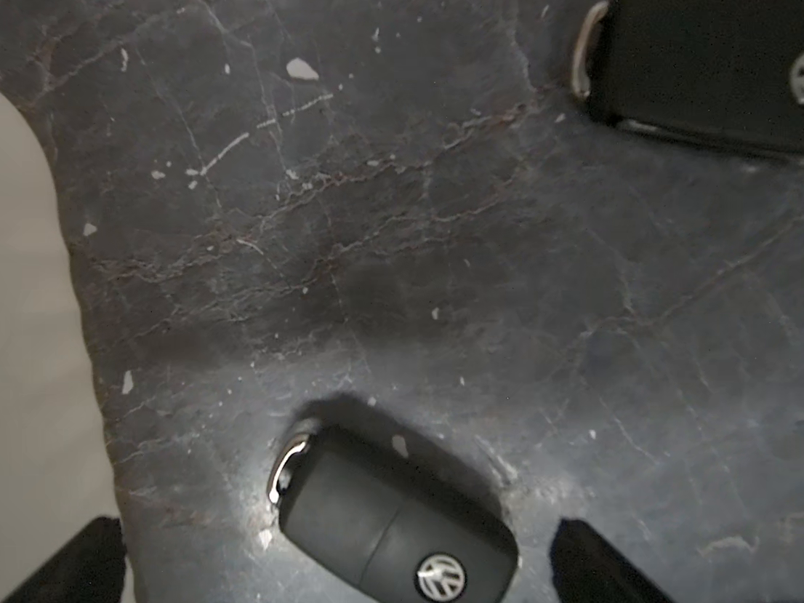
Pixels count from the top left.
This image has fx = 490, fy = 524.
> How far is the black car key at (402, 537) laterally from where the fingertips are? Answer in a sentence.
I need to move sideways to line up with the black car key at (402, 537), and the move is 1.5 centimeters to the right.
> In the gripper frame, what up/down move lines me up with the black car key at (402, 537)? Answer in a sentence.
For the arm to point straight at the black car key at (402, 537), its up/down shift in the gripper's frame is 3.3 centimeters down.
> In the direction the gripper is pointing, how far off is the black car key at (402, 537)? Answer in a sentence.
Along where the gripper points, the separation between its tips and the black car key at (402, 537) is 2.4 centimeters.
